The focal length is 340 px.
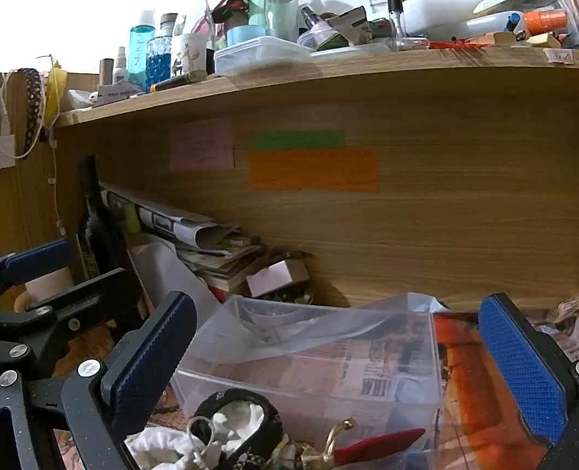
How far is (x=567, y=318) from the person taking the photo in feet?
1.180

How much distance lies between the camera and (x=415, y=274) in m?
0.473

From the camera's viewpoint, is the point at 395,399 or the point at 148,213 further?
the point at 148,213

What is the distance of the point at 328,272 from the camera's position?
534mm

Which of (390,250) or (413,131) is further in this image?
(390,250)

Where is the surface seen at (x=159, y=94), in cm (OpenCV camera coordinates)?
(-13.8, -13.9, 30.8)

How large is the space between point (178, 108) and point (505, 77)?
34.7 cm

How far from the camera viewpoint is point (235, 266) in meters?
0.498

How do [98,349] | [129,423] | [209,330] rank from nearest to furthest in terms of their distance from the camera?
[129,423], [209,330], [98,349]

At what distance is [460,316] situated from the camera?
18.03 inches

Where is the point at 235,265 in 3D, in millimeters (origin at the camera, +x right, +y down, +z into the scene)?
(-80, 46, 498)

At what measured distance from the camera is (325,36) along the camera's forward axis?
0.839 ft

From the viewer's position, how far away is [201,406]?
0.909 feet

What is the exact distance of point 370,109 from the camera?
430 millimetres

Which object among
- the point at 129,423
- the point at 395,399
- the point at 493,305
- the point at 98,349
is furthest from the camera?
the point at 98,349

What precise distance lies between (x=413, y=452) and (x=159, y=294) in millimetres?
386

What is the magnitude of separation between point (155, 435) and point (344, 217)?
1.253 ft

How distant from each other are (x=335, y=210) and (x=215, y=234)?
0.631ft

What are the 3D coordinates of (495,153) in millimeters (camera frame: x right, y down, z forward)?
(268, -104, 375)

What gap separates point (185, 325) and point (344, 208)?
40.9 centimetres

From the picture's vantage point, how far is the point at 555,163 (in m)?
0.338

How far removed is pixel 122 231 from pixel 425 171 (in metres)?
0.435

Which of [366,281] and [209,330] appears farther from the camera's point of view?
[366,281]
